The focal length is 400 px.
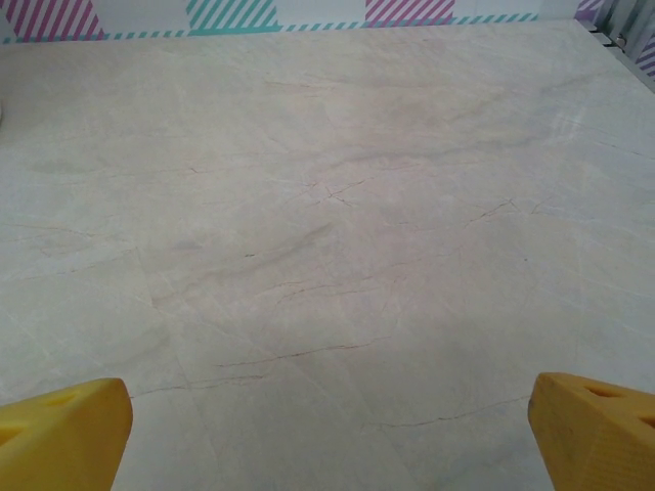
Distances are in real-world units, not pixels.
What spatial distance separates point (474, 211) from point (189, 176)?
6.50 inches

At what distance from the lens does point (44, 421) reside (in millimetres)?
69

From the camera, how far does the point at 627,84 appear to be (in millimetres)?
296

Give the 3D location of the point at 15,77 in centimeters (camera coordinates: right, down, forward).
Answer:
(-25.2, -13.9, 32.7)

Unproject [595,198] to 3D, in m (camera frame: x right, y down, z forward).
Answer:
(0.151, -0.027, 0.221)

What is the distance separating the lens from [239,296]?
0.19 metres

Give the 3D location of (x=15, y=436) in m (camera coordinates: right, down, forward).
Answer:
(-0.050, 0.031, 0.066)

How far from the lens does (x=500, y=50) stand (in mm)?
334

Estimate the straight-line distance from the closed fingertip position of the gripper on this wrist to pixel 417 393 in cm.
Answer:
7.6

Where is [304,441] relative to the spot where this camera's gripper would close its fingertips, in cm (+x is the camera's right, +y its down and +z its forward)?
(-0.8, 3.6, 5.3)

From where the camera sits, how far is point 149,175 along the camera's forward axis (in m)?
0.24

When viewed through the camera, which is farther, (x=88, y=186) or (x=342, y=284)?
(x=88, y=186)

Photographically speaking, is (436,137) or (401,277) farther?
(436,137)

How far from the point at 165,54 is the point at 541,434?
1.239ft

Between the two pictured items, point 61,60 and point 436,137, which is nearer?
point 436,137

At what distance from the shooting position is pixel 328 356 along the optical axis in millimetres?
167

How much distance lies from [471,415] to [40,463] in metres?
0.14

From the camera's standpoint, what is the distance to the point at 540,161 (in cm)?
24.3

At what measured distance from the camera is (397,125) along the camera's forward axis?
26.9 centimetres

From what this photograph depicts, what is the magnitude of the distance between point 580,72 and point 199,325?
333mm

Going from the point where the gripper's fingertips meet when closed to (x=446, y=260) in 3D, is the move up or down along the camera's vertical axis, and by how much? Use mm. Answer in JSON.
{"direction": "up", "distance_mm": 28}

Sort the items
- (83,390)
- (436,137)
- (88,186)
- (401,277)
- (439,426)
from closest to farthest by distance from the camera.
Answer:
(83,390) → (439,426) → (401,277) → (88,186) → (436,137)

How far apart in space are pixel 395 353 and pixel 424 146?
14.2 centimetres

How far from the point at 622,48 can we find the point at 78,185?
19.07 inches

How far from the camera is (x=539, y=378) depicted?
0.09m

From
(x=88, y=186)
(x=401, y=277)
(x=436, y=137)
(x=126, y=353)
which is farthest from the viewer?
(x=436, y=137)

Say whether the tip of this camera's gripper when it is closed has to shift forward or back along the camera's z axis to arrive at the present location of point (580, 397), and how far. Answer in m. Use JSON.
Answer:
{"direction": "back", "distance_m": 0.017}
